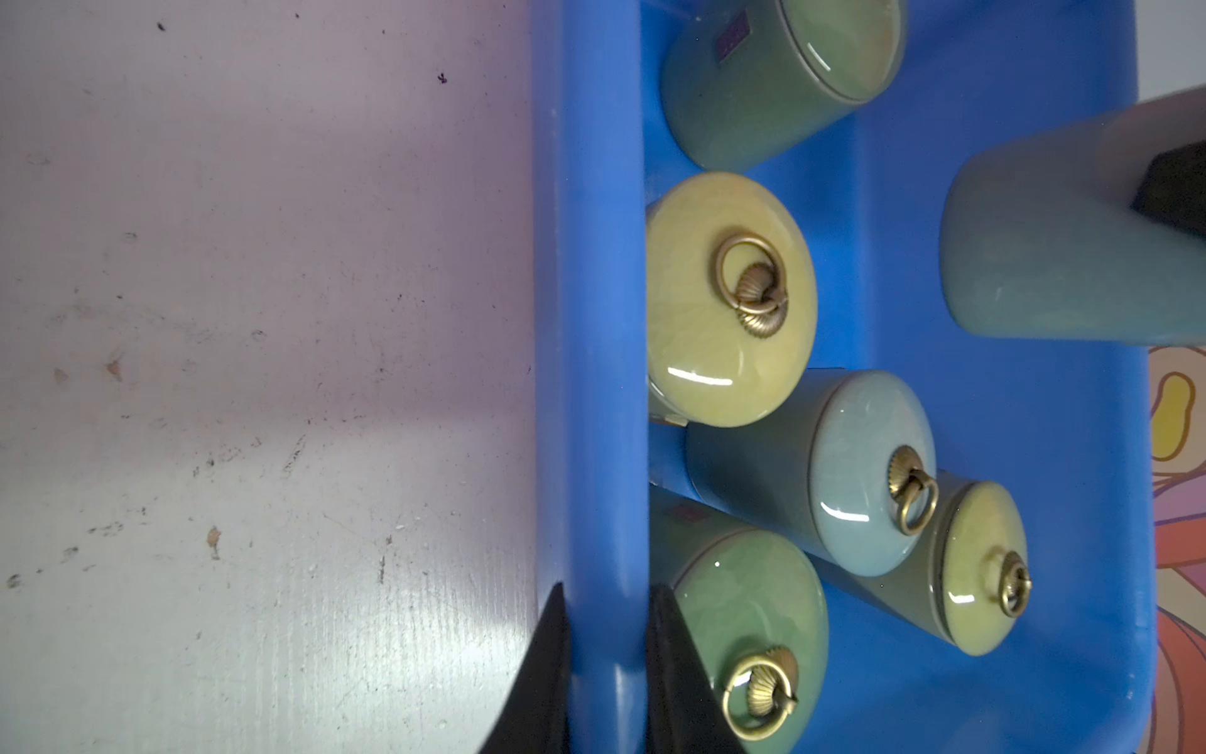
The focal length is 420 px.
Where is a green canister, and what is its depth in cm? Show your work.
Position in the image: (768, 66)
Edges: (661, 86), (887, 86)
Apparent span = 887 − 661 = 226 px
Real span ≈ 9.9 cm
Distance = focal length × real span ÷ apparent span = 420 × 9.9 ÷ 226 = 18.4 cm
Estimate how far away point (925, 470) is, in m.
0.169
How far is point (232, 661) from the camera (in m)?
0.152
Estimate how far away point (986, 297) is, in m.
0.179
